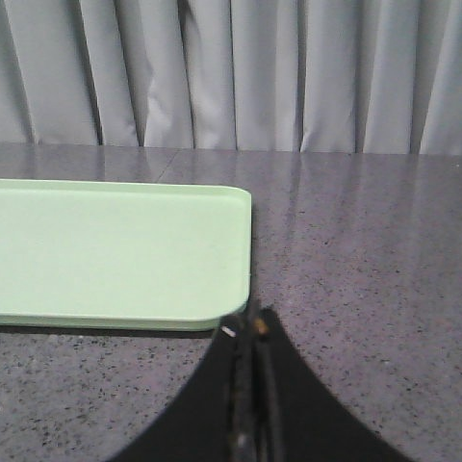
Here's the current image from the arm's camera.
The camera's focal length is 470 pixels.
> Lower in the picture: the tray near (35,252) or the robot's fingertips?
In the picture, the robot's fingertips appear lower than the tray near (35,252).
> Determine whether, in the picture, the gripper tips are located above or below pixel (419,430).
In the picture, the gripper tips are above pixel (419,430).
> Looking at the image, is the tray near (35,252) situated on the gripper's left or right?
Looks like left.
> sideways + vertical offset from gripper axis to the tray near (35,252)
You'd move 17.1 cm to the left and 9.0 cm down.
